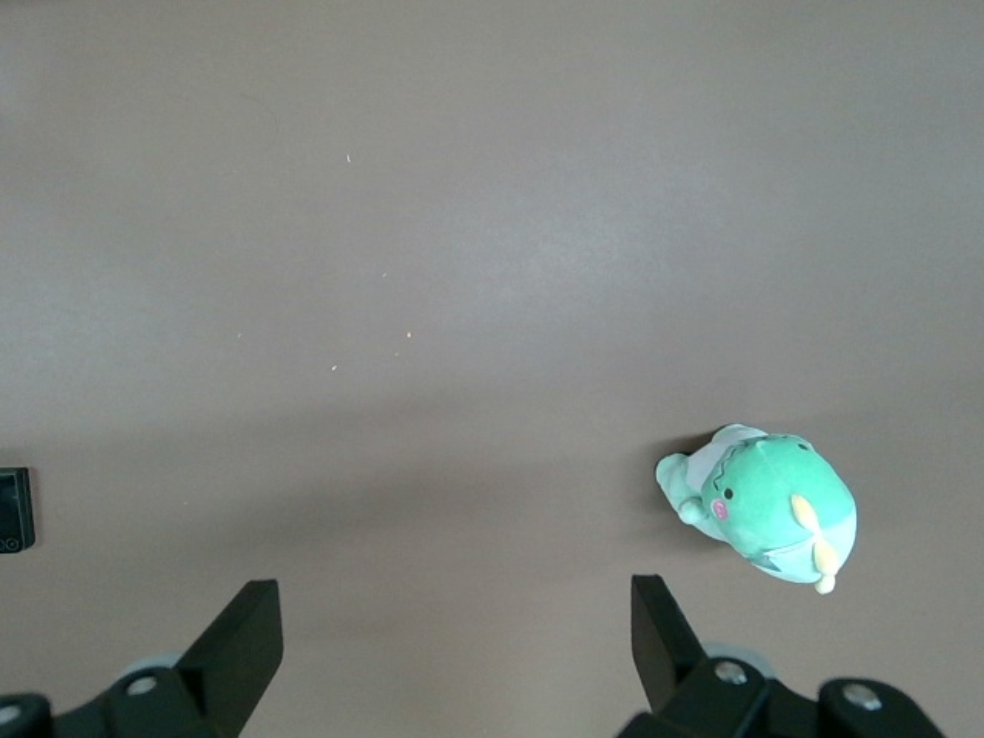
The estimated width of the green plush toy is 9.5 cm.
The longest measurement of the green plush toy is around 15.2 cm.
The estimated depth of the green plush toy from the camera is 43.0 cm.
